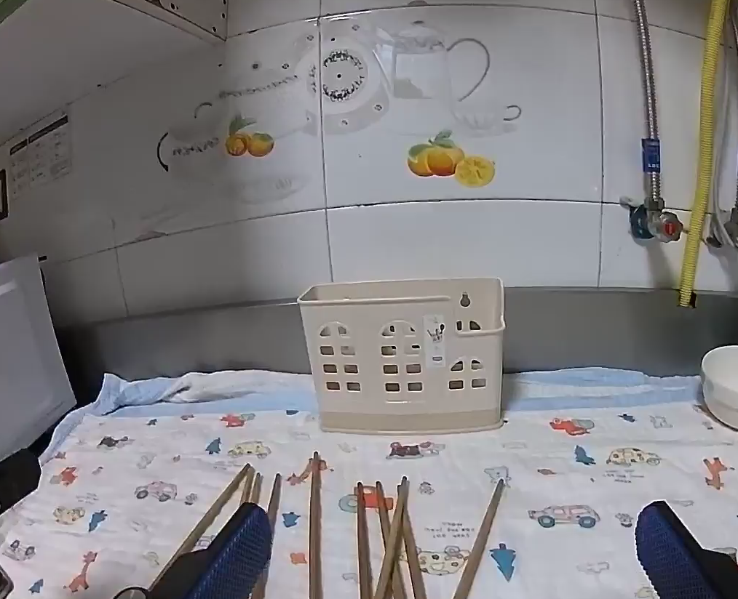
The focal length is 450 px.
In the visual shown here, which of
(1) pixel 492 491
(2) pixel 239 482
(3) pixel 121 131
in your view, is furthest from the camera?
(3) pixel 121 131

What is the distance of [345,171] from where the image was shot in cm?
52.6

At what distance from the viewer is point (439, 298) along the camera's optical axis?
15.61 inches

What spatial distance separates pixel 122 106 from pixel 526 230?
0.585 metres

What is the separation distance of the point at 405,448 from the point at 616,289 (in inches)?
12.99

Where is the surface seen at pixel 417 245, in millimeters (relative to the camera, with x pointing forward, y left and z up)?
(537, -57, 66)

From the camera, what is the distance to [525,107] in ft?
1.553

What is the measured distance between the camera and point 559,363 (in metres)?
0.523

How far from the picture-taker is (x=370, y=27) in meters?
0.474

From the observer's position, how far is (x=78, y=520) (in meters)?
0.339

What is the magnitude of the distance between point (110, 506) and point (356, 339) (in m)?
0.305

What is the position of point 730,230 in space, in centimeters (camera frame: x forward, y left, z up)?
(43.0, -44.5, 11.3)

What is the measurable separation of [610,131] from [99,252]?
719 millimetres

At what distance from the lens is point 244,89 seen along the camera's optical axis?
514mm

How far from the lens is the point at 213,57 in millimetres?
506

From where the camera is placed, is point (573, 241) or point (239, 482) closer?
point (239, 482)

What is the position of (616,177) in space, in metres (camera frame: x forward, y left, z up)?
(0.475, -0.291, 0.162)

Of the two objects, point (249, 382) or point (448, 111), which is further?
point (249, 382)

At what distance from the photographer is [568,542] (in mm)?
265

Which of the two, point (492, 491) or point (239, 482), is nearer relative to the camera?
point (492, 491)

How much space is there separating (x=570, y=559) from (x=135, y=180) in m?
0.672

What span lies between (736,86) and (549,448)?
1.796 ft

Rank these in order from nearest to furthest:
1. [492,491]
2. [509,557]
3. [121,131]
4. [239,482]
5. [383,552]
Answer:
[509,557] → [383,552] → [492,491] → [239,482] → [121,131]
